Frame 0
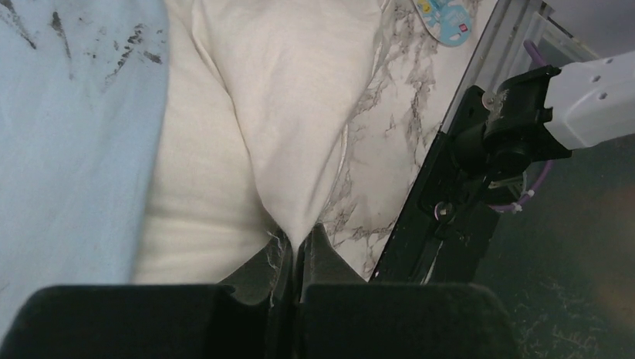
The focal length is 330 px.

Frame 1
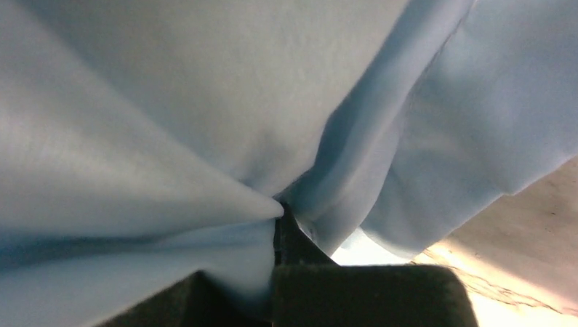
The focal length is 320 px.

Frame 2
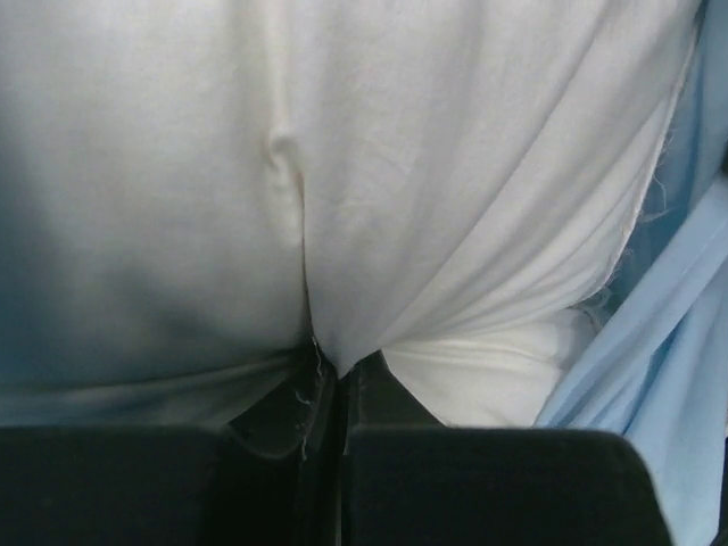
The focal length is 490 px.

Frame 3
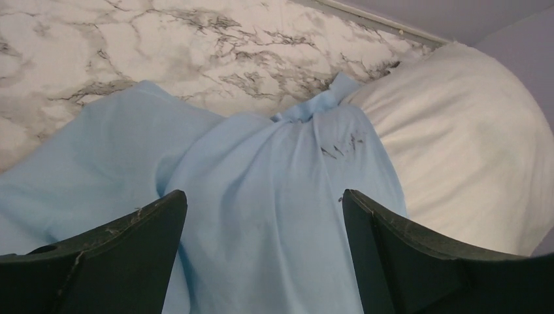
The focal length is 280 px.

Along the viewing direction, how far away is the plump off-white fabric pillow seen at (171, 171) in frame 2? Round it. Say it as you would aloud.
Eleven centimetres.

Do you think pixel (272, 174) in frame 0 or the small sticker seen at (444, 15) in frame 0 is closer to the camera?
Pixel (272, 174) in frame 0.

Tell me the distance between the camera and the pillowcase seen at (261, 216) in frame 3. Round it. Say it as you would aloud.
Twenty-three centimetres.

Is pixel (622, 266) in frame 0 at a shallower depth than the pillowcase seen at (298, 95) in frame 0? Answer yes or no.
No.

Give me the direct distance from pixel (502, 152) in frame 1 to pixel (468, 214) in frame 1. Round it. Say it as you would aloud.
Three centimetres.

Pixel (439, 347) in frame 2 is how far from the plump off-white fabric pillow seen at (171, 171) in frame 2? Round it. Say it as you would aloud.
Eight centimetres.

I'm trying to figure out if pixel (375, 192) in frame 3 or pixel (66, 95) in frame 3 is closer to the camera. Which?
Pixel (375, 192) in frame 3.

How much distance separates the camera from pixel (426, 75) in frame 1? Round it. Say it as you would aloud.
Eight centimetres.

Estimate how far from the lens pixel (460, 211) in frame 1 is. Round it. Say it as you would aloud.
Ten centimetres.

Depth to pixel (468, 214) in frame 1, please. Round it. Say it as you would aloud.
Ten centimetres.

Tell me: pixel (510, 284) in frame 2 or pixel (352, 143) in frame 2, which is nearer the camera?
Pixel (352, 143) in frame 2.

